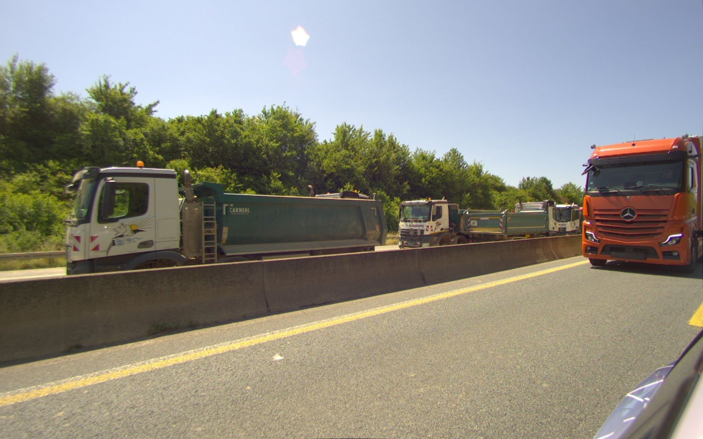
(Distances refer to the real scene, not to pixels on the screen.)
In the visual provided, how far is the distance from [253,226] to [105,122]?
27115 mm

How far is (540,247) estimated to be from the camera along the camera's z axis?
42.4ft

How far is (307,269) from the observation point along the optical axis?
647cm

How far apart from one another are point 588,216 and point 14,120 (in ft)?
116

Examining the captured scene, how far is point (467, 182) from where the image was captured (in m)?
58.1

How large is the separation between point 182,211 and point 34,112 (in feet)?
91.2

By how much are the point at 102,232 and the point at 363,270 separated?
5.31 m

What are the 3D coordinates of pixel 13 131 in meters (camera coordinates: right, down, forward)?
(-25.16, -6.11, 27.42)

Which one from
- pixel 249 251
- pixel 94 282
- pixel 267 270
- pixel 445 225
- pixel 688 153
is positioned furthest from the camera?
pixel 445 225

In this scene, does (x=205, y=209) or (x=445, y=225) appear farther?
(x=445, y=225)

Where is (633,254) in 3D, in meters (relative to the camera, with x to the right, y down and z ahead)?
(8.06, 1.06, 10.20)

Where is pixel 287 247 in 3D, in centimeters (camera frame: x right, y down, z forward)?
(-162, 86, 995)

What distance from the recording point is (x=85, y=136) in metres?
28.1

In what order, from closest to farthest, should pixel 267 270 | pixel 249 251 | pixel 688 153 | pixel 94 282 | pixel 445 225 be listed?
pixel 94 282 → pixel 267 270 → pixel 249 251 → pixel 688 153 → pixel 445 225

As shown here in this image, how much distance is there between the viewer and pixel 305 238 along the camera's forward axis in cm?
1057

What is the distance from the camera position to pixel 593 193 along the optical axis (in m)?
11.1

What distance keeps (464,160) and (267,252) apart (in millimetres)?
52419

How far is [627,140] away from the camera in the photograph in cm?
1093

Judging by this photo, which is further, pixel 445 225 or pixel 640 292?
pixel 445 225

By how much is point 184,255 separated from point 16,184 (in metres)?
22.4

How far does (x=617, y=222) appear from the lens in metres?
10.5

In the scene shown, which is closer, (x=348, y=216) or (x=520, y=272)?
(x=520, y=272)

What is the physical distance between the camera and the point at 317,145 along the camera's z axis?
43.0 m
